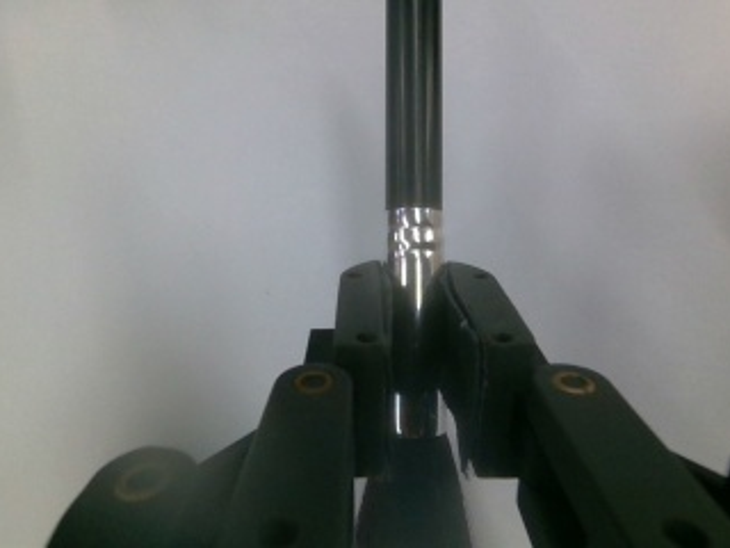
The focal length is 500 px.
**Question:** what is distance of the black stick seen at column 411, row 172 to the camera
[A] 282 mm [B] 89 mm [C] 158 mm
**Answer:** B

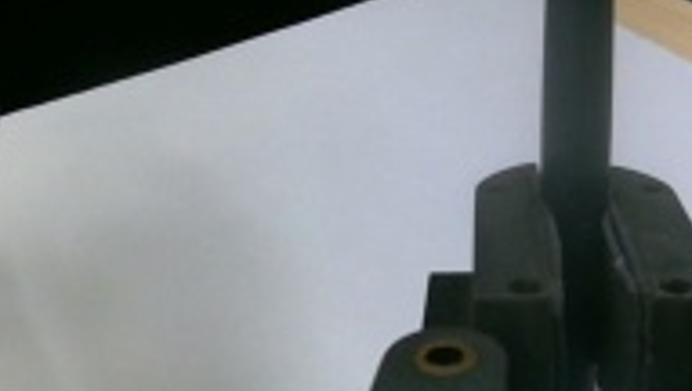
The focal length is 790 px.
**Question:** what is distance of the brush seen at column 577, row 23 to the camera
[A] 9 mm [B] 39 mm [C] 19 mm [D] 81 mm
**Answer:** D

